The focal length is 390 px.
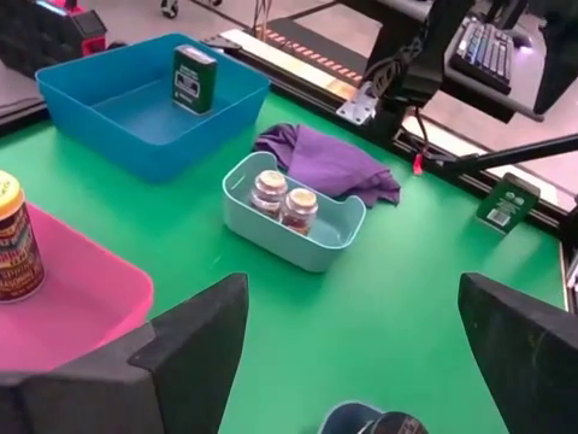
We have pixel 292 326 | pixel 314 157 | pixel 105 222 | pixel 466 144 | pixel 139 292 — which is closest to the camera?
pixel 139 292

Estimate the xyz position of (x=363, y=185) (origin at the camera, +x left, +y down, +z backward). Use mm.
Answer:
(-106, -45, -549)

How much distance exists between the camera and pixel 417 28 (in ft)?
2.871

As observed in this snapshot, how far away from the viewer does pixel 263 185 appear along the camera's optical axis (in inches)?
17.56

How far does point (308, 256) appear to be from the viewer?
41.8 cm

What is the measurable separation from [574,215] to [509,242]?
129 millimetres

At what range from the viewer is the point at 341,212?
1.582 feet

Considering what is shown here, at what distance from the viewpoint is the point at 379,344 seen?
40.2 centimetres

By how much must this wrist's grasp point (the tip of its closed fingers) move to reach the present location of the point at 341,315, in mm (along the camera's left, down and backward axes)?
(-38, 86, -309)

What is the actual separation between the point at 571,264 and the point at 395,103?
1.261 feet

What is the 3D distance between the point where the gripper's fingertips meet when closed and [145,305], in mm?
244

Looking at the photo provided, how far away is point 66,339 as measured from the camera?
1.107 ft

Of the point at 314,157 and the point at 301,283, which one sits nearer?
the point at 301,283

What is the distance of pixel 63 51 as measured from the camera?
5.980 feet

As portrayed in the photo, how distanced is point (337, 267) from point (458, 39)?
2.718ft

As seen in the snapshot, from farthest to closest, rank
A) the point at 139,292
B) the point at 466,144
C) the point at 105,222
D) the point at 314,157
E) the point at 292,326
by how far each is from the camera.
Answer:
1. the point at 466,144
2. the point at 314,157
3. the point at 105,222
4. the point at 292,326
5. the point at 139,292

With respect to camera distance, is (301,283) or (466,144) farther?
(466,144)

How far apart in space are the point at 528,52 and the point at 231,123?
1.098 meters

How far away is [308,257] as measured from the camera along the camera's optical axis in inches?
16.53

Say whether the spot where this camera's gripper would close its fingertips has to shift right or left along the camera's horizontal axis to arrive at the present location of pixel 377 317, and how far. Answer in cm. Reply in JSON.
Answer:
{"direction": "right", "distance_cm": 8.0}

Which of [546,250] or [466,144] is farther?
[466,144]

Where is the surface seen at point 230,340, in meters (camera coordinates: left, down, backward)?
(0.013, 0.028, -0.091)

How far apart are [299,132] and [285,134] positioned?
0.020m

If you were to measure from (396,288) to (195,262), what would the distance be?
0.235 metres

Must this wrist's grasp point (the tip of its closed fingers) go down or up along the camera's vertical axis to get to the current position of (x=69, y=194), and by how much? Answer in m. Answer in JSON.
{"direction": "up", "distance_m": 0.045}

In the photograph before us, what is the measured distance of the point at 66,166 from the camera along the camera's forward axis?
0.474 meters

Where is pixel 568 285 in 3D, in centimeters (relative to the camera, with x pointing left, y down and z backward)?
(-41.4, 10.1, -53.9)
